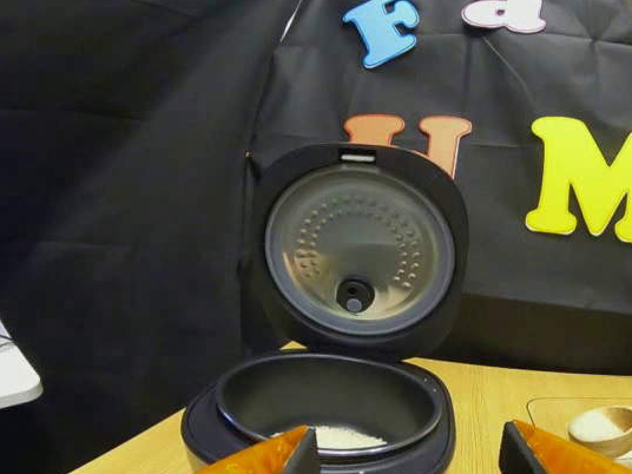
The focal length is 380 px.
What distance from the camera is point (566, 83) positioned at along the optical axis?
617 millimetres

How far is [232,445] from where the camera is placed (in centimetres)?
19.5

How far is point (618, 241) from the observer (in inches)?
21.90

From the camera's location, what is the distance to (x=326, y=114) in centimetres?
91.3

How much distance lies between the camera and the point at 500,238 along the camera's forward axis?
2.269ft

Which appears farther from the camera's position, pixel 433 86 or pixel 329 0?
pixel 329 0

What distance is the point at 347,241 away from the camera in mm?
354

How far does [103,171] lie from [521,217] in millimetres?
941

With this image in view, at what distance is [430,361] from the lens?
737 mm

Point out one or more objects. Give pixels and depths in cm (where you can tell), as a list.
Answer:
- spoon (620, 425)
- silver-and-black rice cooker (333, 456): 19.1 cm

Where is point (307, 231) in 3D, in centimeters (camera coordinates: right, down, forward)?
(-0.9, -0.6, 35.7)

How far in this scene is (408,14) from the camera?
32.83 inches

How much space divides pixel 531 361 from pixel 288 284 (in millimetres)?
605

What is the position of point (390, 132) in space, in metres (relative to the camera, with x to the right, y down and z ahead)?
(0.164, -0.280, 0.836)

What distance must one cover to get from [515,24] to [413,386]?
0.925 metres

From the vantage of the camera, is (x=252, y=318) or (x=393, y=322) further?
(x=252, y=318)

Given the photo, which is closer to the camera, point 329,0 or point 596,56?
point 596,56

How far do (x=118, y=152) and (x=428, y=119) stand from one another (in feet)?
2.405
